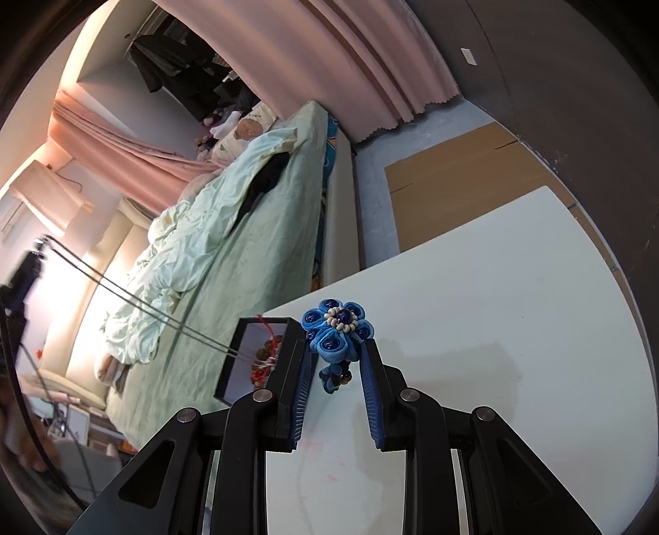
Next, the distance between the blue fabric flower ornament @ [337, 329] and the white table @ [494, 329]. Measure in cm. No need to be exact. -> 15 centimetres
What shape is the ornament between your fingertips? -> Like a cluster of flowers
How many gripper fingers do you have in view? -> Two
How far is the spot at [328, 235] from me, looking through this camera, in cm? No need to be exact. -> 71 centimetres
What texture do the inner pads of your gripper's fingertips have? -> The inner pads of the fingertips have fine ridges.
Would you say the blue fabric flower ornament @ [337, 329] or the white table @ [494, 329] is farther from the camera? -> the white table
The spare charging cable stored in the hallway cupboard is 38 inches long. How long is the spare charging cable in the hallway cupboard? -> The spare charging cable is 38 inches long.
